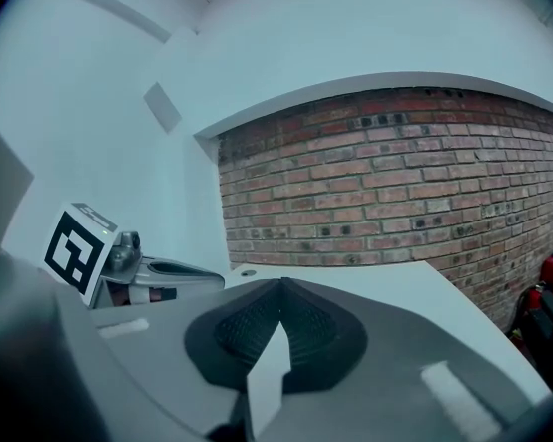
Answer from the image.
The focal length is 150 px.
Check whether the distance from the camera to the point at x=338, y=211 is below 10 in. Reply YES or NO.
NO.

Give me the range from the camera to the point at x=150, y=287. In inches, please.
Roughly 4.4 in from the viewpoint.

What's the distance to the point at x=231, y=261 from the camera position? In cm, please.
The point at x=231, y=261 sits about 79.0 cm away.

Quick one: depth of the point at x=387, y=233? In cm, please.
48.5 cm or so.

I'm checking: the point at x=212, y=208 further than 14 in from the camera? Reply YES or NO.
YES.

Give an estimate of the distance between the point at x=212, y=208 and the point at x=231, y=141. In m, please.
My estimate is 0.359 m.

